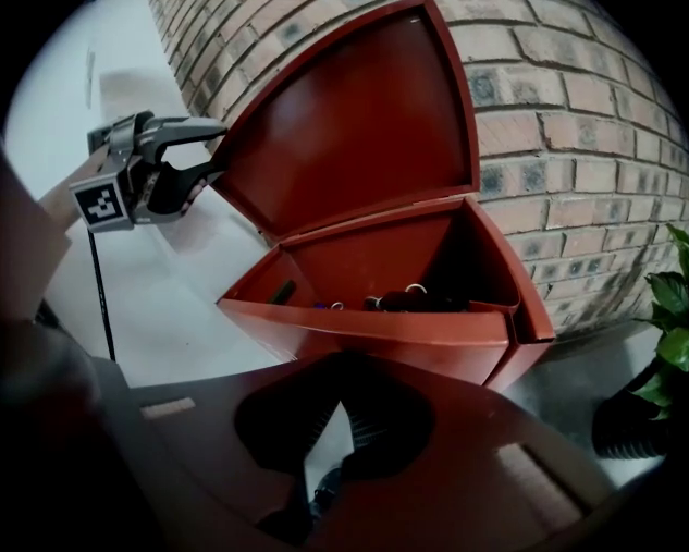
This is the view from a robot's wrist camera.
Of the red fire extinguisher box near 376,330 and the point at 223,146, the shallower in depth is the red fire extinguisher box near 376,330.
The point at 243,191 sits 8.8 in from the camera.
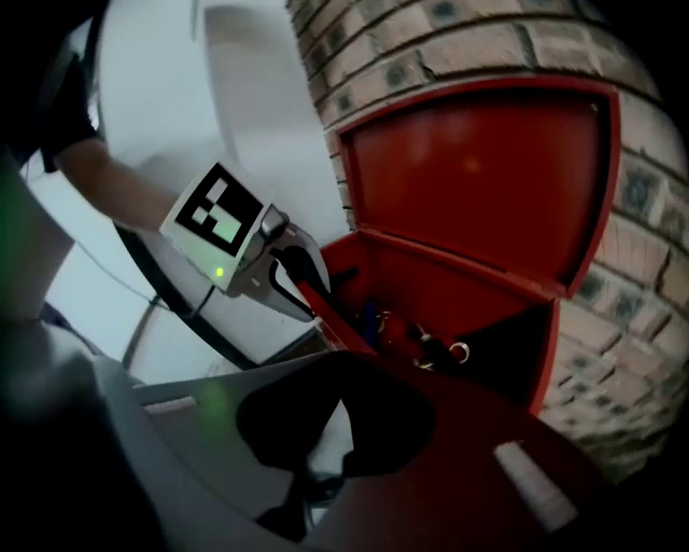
Of the point at 282,329 and the fire extinguisher box near 474,183, the shallower in depth is the fire extinguisher box near 474,183.
The point at 439,247 sits 8.2 in from the camera.
